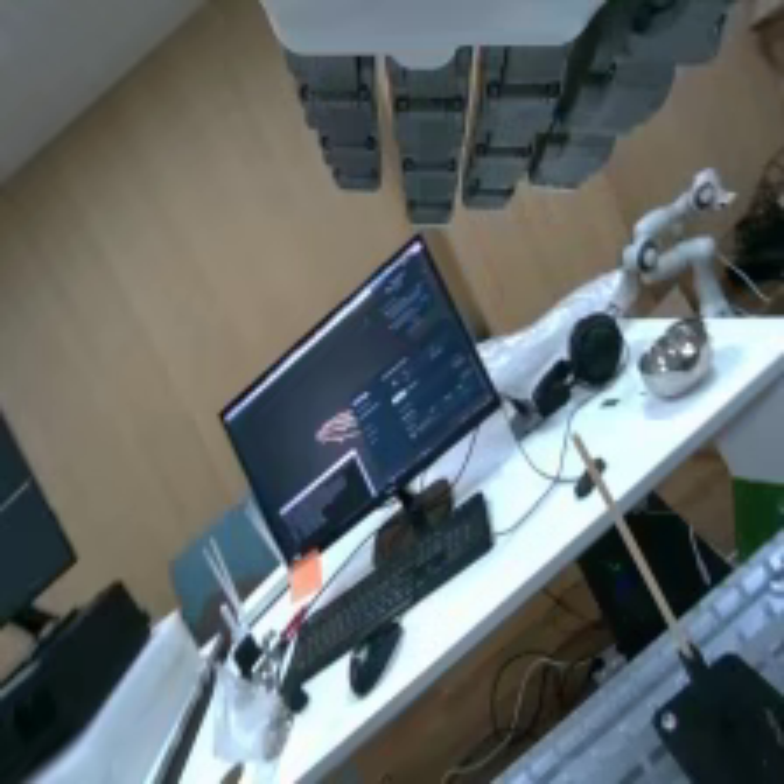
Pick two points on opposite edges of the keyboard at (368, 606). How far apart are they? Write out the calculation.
Real size ≈ 44.6 cm
Edge pixels: (289, 666), (488, 517)
Apparent size = sqrt((488 - 289)^2 + (666 - 517)^2) = 249 px
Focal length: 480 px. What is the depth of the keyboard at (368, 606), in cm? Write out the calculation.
Distance from the camera = focal length * real size / apparent size = 480 * 44.6 / 249 = 86.0 cm
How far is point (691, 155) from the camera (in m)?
2.790
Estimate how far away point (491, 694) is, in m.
1.709
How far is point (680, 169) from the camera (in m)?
2.800
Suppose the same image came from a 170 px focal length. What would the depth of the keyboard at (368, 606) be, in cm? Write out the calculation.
Distance from the camera = focal length * real size / apparent size = 170 * 44.6 / 249 = 30.4 cm
